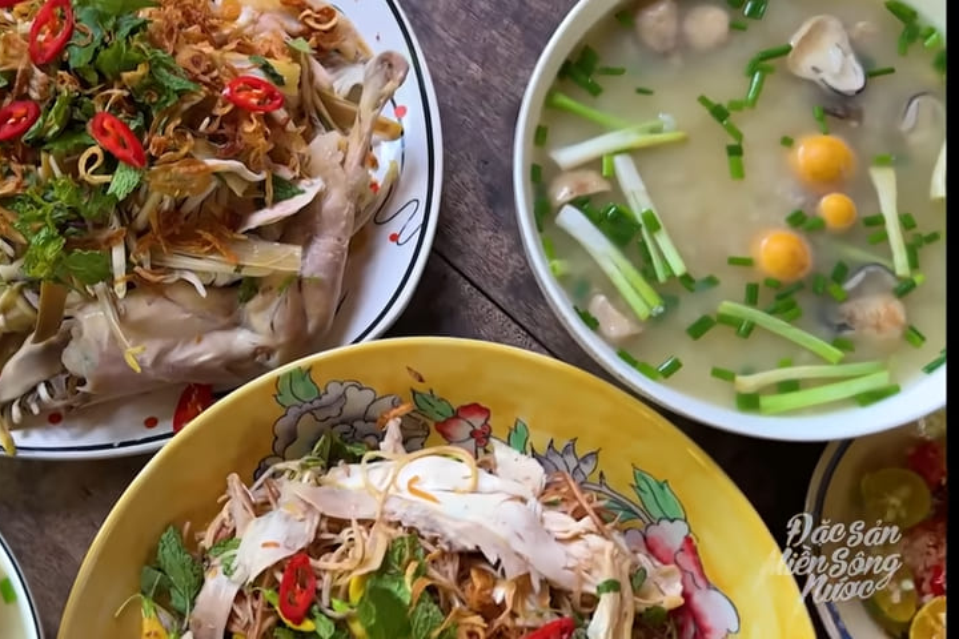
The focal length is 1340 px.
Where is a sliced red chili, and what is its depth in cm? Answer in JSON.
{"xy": [9, 121], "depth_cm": 52.7}
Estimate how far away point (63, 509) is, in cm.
59.1
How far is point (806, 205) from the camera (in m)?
0.520
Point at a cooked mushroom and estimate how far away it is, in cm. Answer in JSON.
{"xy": [826, 56], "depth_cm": 51.6}
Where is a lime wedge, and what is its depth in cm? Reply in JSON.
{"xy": [895, 497], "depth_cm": 56.4}
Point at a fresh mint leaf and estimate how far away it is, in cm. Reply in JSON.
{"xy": [179, 570], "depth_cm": 51.9}
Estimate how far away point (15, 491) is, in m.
0.595
